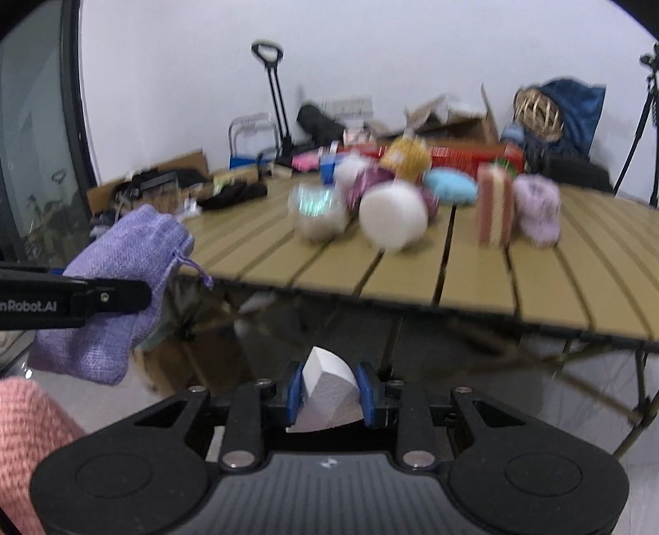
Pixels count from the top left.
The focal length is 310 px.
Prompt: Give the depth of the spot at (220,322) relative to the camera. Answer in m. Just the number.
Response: 0.474

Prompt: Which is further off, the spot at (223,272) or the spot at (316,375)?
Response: spot at (223,272)

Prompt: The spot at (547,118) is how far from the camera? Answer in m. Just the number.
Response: 0.697

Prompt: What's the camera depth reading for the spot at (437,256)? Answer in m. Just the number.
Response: 0.265

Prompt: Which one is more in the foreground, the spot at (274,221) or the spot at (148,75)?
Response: spot at (274,221)

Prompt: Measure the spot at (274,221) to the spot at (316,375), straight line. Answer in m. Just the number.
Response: 0.348

